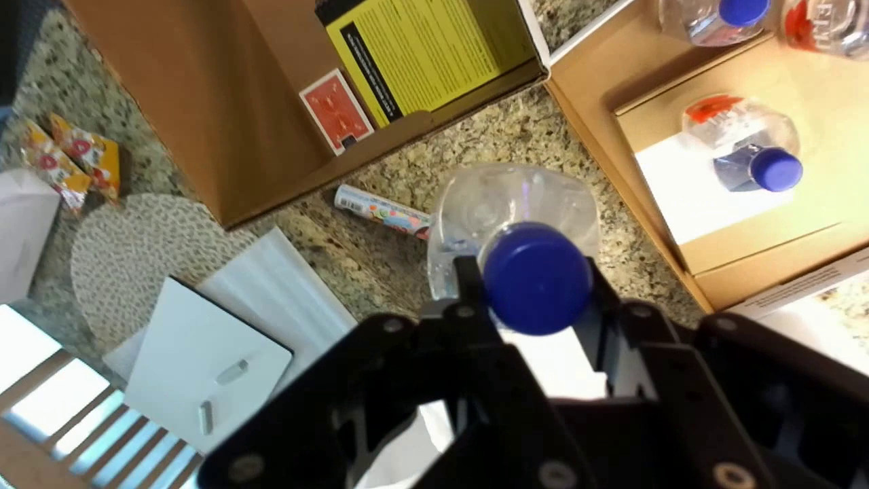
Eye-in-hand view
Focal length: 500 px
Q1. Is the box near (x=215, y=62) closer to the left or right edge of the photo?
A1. left

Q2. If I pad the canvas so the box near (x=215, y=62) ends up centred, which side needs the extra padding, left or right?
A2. left

